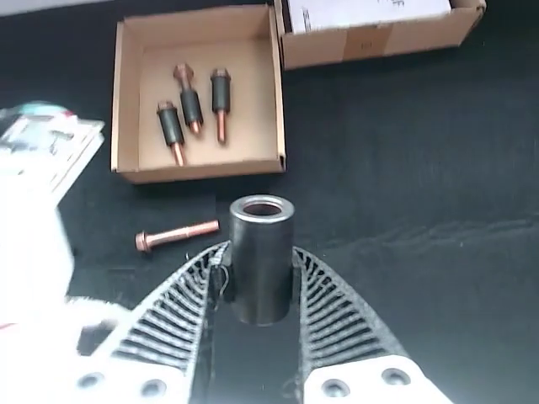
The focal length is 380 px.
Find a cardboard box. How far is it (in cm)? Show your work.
Location: (202, 171)
Endpoints: (113, 97), (281, 90)
Size in pixels = sqrt((281 - 113)**2 + (97 - 90)**2) = 168 px
Actual size ~ 16.0 cm
Depth = focal length * actual size / size in pixels = 380 * 16.0 / 168 = 36.2 cm
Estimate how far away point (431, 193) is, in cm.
35.0
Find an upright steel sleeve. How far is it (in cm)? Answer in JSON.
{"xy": [260, 243], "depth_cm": 11.0}
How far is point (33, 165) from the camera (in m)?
0.399
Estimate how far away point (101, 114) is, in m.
0.409
